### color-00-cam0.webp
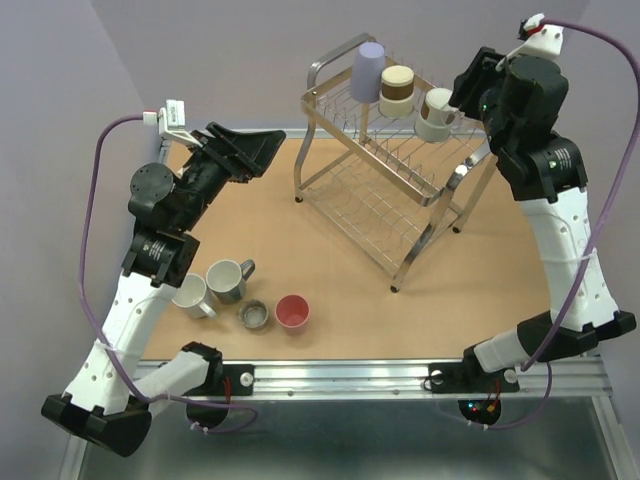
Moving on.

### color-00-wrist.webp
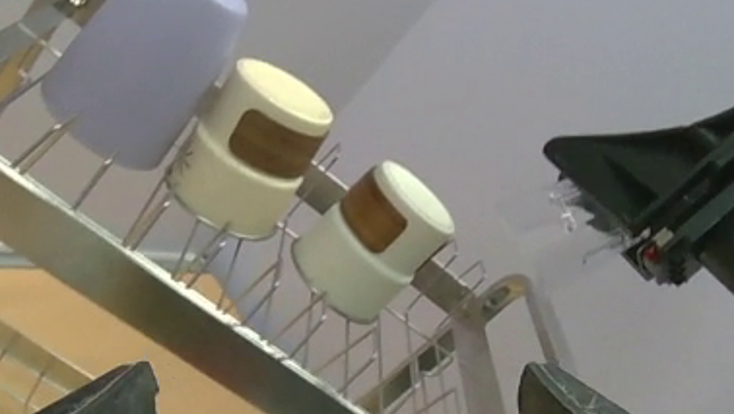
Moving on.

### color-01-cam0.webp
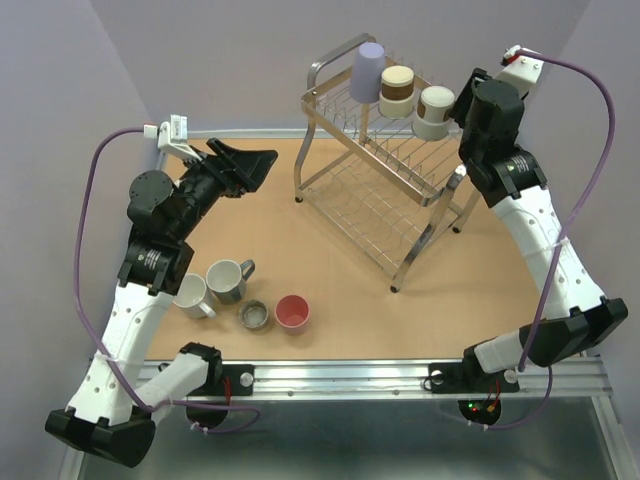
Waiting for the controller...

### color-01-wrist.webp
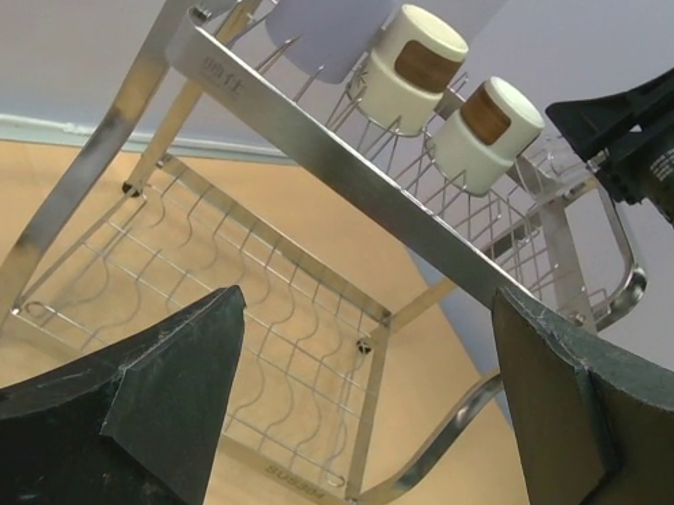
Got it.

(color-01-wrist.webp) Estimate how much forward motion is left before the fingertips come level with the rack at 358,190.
~15.6 cm.
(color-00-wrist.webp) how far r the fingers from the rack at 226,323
~19.7 cm.
